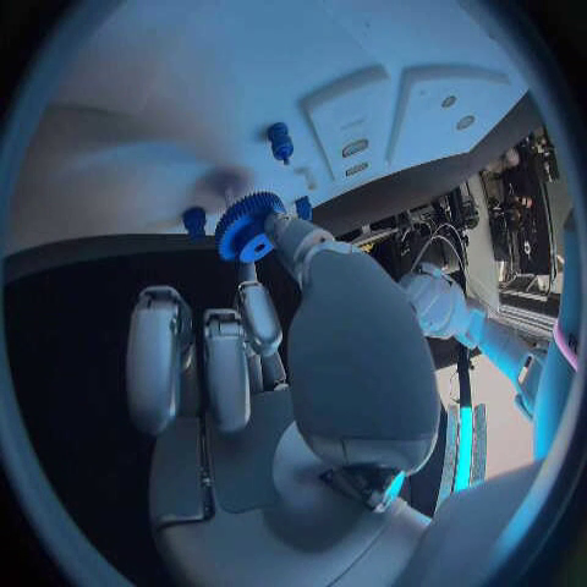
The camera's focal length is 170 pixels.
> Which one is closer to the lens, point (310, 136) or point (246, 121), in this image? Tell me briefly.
Weighing point (310, 136) against point (246, 121) for camera distance, the nearer is point (246, 121).
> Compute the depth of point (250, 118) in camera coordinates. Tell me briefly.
The range from the camera to point (250, 118) is 72 mm.
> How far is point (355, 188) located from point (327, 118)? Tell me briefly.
Going straight from point (355, 188) to point (327, 118) covers 154 mm.
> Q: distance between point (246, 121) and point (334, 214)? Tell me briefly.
Measured point to point, point (246, 121) and point (334, 214) are 269 mm apart.
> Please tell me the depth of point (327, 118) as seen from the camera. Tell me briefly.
Point (327, 118) appears at a camera distance of 79 mm.
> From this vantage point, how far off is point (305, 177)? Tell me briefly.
Along the camera's viewing axis, point (305, 177) is 154 mm out.
